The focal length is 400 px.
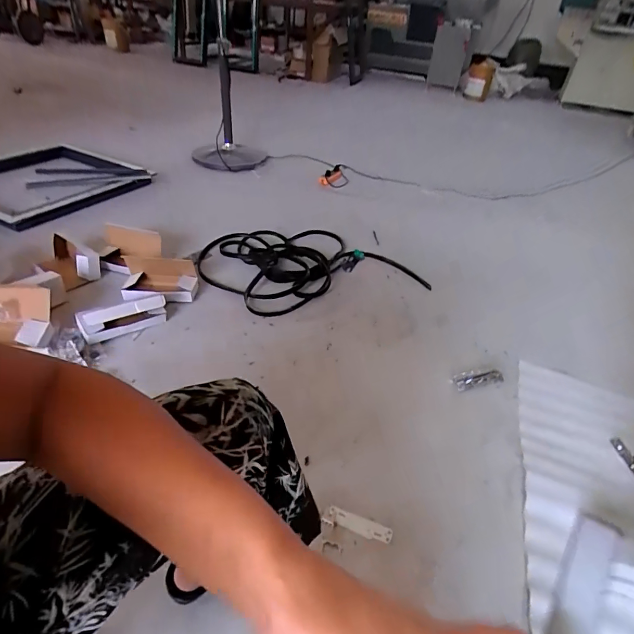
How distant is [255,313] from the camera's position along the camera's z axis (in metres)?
1.321

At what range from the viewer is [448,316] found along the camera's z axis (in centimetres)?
139.9

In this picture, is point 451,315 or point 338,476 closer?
point 338,476

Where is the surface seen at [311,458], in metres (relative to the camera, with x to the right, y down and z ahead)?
(-0.012, 0.322, 0.913)

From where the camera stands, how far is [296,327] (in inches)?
50.77

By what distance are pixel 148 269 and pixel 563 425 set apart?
4.409 ft

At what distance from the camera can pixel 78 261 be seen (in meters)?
1.325

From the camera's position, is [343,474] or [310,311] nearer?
[343,474]

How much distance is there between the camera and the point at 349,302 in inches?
56.91

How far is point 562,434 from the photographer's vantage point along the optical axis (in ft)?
3.441

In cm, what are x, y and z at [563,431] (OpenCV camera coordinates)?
(65.0, 30.1, 106.2)

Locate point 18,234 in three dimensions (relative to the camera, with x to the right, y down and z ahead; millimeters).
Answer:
(-1143, -317, 1544)

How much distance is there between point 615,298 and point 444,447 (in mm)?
1006

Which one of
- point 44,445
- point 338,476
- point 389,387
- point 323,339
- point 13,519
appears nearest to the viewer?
point 44,445

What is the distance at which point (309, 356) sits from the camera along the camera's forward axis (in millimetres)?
1170

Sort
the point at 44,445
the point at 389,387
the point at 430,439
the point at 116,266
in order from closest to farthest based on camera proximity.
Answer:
the point at 44,445 < the point at 430,439 < the point at 389,387 < the point at 116,266

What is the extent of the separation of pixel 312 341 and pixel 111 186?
4.603ft

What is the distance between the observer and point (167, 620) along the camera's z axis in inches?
26.27

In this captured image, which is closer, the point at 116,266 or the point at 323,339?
the point at 323,339

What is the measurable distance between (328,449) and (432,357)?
506 millimetres

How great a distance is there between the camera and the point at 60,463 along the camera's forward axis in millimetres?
266

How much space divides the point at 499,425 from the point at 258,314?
30.47 inches

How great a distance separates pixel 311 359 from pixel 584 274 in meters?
1.088
